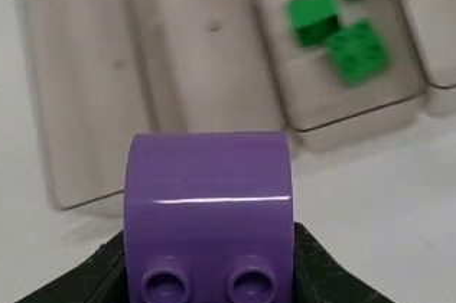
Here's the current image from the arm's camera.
> For someone facing the lens head-on, which arm, left or right, would have to reach across their body to touch the small green brick at (x=357, y=48)?
1. right
2. left
1. right
> If the camera may only move in a straight line, which of the small green brick at (x=357, y=48) or the purple lego at (x=209, y=220) is the longer trip to bump?
1. the purple lego
2. the small green brick
2. the small green brick
> Measuring sideways from the small green brick at (x=357, y=48), which edge of the frame, right or left, could a ruler reach only in the longest distance?
1. left
2. right
1. left
